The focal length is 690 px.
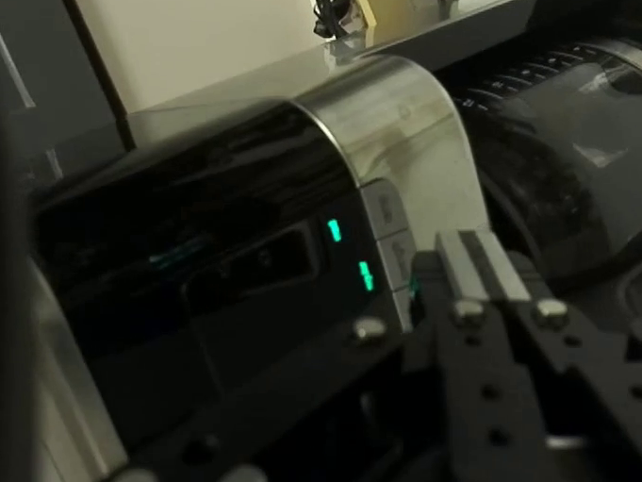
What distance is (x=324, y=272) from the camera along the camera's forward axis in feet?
0.605

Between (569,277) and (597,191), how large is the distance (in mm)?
40

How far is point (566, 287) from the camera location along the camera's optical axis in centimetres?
27.1

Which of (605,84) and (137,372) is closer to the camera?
(137,372)

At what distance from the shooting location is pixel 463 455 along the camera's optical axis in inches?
3.41

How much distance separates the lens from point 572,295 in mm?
268

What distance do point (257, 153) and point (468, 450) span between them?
0.113 meters

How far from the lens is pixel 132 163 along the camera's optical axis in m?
0.173

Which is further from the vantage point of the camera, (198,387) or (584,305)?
(584,305)

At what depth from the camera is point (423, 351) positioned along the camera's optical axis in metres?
0.125

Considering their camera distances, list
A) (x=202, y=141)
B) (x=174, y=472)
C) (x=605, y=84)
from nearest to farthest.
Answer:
(x=174, y=472) < (x=202, y=141) < (x=605, y=84)

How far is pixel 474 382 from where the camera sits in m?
0.101

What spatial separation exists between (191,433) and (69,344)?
7.1 cm

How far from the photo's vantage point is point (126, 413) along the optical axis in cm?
16.4

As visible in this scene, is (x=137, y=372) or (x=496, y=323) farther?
(x=137, y=372)

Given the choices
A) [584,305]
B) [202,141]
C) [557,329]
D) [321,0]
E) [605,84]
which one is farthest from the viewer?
[321,0]

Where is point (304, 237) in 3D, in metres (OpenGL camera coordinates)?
(-0.004, 0.001, -0.182)

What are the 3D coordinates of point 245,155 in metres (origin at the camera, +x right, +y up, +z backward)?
(-0.020, 0.023, -0.182)

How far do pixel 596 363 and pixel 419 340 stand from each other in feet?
0.106

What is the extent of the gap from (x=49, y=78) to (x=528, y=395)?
502 millimetres

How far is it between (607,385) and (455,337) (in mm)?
28

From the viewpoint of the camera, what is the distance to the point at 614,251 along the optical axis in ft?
0.904

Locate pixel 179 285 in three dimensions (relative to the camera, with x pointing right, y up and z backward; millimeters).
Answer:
(-34, -11, -168)
